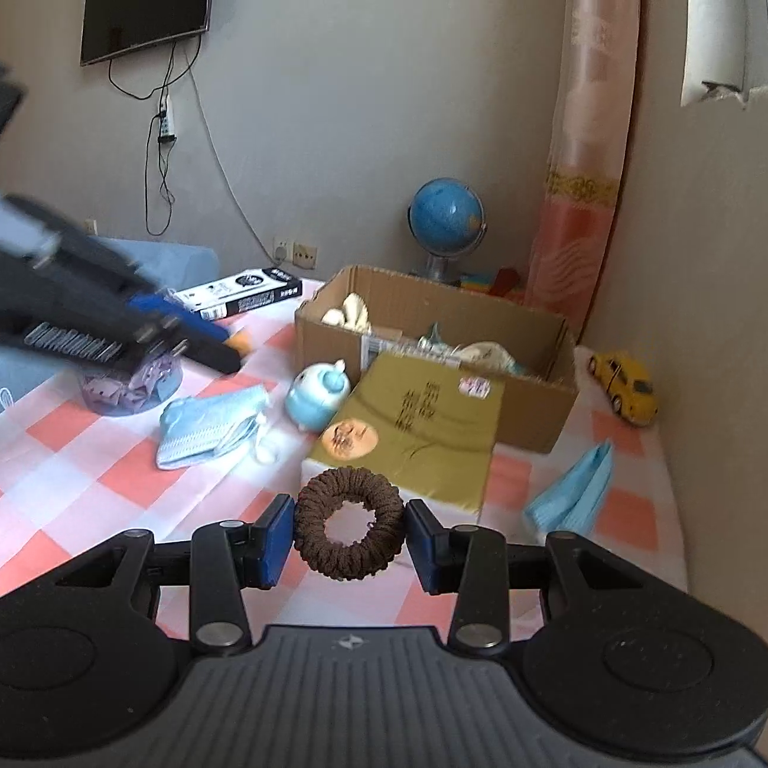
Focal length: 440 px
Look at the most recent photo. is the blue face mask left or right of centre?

Left.

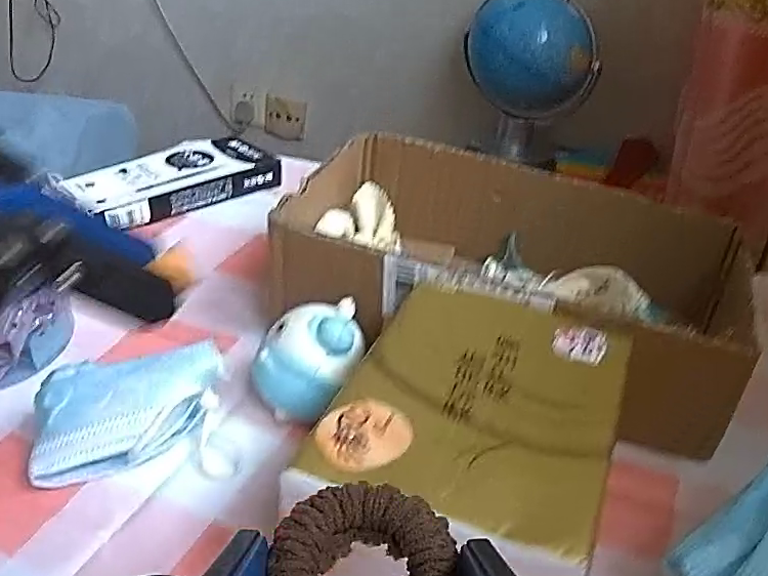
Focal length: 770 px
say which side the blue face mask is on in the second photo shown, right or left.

Left.

